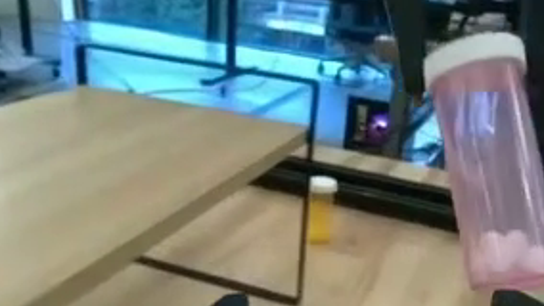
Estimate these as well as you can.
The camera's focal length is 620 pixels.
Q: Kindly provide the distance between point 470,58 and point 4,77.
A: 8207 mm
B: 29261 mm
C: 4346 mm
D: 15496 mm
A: C
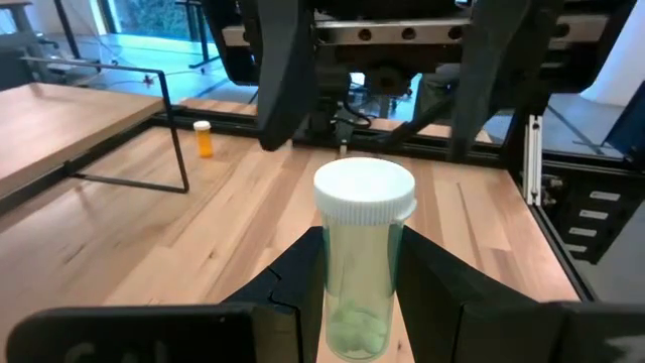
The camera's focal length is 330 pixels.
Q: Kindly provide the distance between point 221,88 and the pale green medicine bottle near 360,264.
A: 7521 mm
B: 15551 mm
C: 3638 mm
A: C
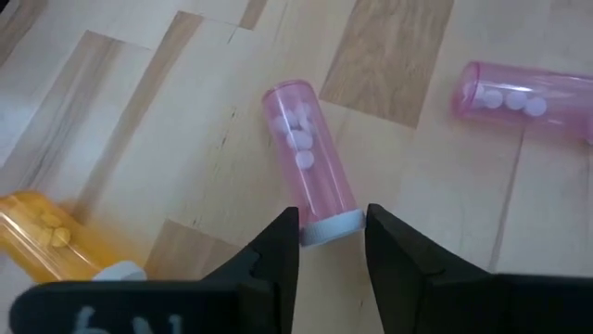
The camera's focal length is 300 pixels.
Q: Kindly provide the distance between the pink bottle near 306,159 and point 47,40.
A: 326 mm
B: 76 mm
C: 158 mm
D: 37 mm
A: C
